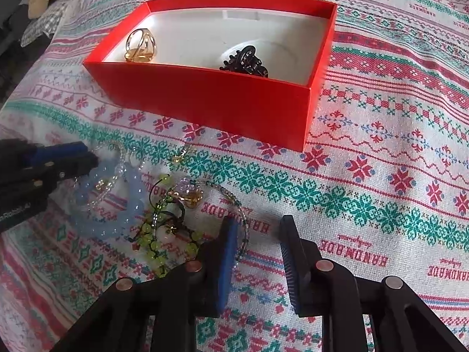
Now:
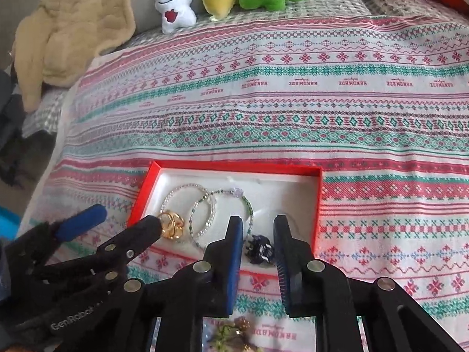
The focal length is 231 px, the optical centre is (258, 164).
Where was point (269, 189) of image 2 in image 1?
[268, 23]
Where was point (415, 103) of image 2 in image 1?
[436, 29]
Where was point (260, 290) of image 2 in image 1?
[228, 147]
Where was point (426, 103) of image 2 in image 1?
[448, 34]
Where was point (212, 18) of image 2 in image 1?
out of view
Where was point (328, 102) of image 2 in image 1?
[345, 0]
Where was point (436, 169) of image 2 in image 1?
[458, 80]
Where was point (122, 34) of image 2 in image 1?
out of view
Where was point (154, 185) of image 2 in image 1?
[138, 25]
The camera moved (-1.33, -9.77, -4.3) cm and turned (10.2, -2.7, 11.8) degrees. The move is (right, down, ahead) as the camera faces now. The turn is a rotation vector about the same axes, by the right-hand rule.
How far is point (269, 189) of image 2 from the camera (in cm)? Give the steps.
Same point in image 1: (268, 23)
Lens distortion: too large to triangulate
Estimated depth ≈ 20.5 cm
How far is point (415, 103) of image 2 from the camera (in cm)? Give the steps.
Same point in image 1: (436, 29)
Lens distortion: too large to triangulate
Estimated depth ≈ 25.3 cm
